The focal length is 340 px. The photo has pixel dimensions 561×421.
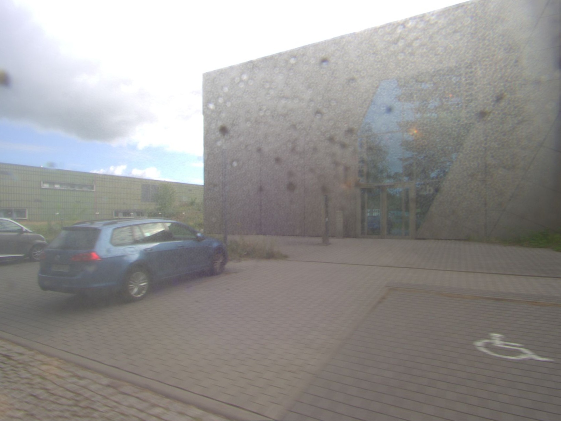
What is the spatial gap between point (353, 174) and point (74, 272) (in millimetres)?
14149

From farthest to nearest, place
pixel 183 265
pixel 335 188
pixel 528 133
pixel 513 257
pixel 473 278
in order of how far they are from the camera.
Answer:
1. pixel 335 188
2. pixel 528 133
3. pixel 513 257
4. pixel 473 278
5. pixel 183 265

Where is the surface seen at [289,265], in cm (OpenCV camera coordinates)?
(23, 149, 979)

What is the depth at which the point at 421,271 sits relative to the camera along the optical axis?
8.73 meters

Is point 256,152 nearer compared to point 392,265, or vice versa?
point 392,265

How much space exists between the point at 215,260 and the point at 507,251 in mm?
9811

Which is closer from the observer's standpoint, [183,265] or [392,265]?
[183,265]

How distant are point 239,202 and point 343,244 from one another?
801 centimetres

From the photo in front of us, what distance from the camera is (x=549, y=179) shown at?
14.0 meters

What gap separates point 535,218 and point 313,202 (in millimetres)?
9389

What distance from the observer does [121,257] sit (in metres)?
5.97

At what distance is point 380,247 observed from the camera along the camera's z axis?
44.6 feet

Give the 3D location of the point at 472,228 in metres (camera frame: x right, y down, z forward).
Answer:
(8.18, 0.75, 15.17)

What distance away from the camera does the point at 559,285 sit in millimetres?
7192

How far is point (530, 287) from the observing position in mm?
7044

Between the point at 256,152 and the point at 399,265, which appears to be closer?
the point at 399,265

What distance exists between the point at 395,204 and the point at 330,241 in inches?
139

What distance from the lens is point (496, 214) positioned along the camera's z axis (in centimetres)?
1481

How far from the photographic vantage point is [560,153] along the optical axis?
545 inches

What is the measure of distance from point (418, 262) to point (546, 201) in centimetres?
780

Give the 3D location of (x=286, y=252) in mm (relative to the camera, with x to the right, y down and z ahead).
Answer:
(200, 1480, 12618)

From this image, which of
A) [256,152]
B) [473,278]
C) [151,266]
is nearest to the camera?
[151,266]

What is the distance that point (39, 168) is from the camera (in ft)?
203
